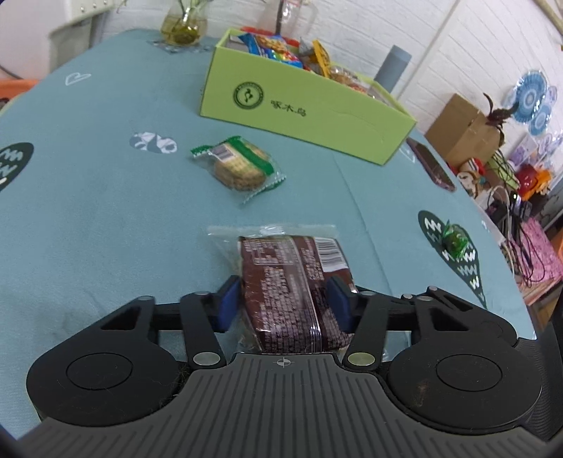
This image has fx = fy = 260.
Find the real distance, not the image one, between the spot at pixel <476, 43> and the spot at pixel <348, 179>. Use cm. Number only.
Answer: 88.3
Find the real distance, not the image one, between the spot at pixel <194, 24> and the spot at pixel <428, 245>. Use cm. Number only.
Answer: 61.7
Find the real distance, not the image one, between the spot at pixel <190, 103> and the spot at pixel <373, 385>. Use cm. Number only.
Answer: 34.8
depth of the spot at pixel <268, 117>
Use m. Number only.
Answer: 0.300
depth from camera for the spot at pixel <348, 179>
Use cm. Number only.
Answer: 31.5
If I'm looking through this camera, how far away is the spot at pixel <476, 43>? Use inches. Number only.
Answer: 23.2
